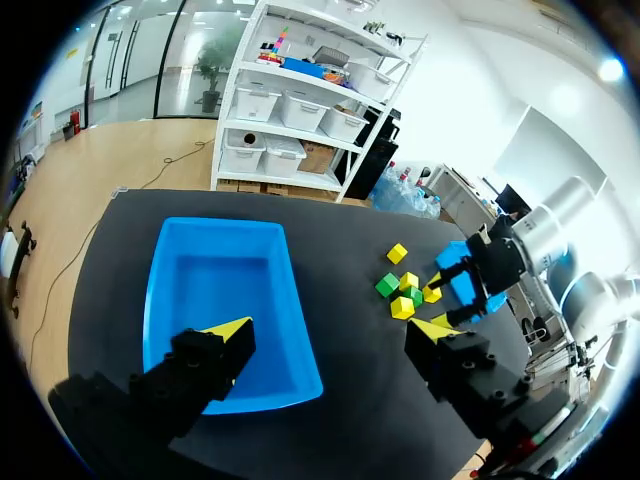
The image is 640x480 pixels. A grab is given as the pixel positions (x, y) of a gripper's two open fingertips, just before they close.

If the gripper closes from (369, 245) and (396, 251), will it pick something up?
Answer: No

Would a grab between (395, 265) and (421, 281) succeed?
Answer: No

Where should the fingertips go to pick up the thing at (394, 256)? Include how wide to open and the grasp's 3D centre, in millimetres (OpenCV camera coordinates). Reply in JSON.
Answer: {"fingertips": [[387, 248], [402, 264]], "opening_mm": 50, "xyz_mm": [148, 27, 463]}

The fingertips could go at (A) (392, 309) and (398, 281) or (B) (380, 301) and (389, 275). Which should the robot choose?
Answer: B

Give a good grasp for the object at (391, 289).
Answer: [[375, 277], [394, 296]]

